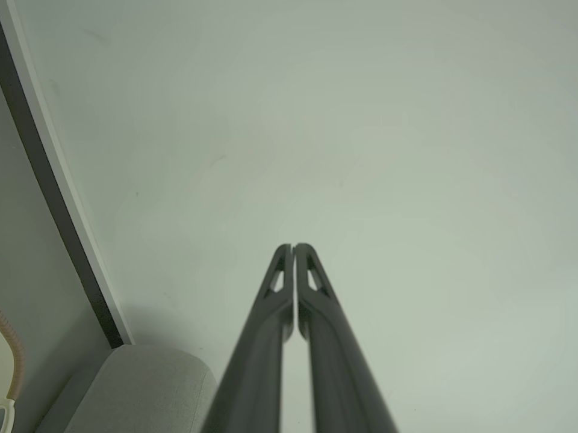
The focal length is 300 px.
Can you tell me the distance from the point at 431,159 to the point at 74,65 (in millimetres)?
663

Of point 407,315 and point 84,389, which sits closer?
point 84,389

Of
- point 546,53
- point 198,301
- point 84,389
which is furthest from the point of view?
point 198,301

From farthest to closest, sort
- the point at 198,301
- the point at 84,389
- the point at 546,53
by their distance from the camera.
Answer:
the point at 198,301
the point at 84,389
the point at 546,53

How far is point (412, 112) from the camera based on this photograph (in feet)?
1.753

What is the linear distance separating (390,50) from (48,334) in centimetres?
87.0

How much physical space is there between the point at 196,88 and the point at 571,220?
2.673ft

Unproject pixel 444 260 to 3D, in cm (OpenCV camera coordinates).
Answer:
(36.3, 10.2, 68.3)

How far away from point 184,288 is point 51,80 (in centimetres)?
49.8

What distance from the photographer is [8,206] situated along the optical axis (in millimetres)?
517

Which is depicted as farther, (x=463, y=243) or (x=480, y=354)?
(x=480, y=354)

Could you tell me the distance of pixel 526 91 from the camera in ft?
1.687

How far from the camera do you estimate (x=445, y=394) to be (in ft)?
3.028

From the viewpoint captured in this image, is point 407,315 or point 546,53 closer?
point 546,53

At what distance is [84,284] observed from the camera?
709mm

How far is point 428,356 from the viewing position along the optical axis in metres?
0.840

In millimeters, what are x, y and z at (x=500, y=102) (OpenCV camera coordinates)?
(378, -205, 525)

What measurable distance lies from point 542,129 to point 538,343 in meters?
0.624

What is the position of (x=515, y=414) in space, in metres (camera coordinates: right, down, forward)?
(0.783, 0.685, 0.955)

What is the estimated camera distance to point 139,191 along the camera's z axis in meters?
0.602

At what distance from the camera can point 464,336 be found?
0.798 metres

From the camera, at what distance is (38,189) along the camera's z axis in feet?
1.905

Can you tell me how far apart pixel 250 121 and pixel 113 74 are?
0.802ft
